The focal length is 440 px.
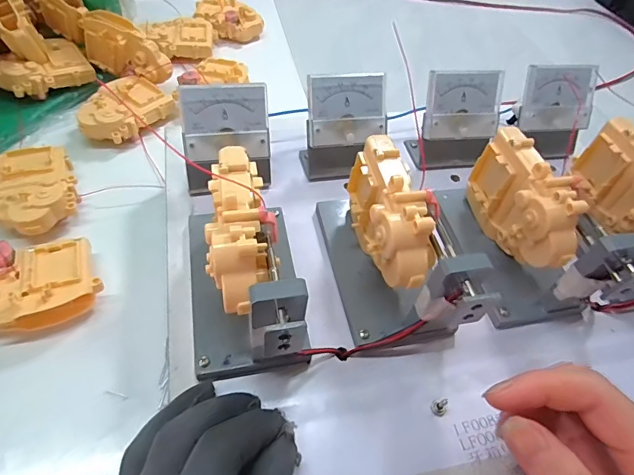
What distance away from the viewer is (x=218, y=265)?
227mm

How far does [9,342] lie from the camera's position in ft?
1.065

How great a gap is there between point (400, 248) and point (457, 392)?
100mm

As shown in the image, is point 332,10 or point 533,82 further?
point 332,10

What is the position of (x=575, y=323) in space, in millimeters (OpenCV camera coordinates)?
(182, 60, 313)

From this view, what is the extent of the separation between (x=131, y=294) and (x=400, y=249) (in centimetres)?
23.4

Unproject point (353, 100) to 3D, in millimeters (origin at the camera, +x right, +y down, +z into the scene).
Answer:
(29, -110, 344)

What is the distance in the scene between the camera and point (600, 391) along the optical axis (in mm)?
193

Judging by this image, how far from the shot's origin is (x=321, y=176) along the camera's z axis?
1.201 feet

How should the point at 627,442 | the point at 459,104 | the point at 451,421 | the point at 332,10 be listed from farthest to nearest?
the point at 332,10 → the point at 459,104 → the point at 451,421 → the point at 627,442

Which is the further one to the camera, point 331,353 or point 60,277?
point 60,277

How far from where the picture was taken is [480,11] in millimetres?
754

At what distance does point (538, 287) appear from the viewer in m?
0.312

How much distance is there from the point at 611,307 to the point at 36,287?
0.420 meters

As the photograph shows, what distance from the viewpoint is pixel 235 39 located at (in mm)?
606

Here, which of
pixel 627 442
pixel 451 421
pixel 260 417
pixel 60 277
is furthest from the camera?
pixel 60 277

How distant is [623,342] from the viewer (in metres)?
0.307

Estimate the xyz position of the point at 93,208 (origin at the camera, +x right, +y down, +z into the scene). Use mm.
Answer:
(-213, -28, 415)

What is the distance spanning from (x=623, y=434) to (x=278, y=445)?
154mm

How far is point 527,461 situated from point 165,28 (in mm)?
601

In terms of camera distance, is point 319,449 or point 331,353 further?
point 331,353

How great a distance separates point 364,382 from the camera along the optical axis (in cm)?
27.3

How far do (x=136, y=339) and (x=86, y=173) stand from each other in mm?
200
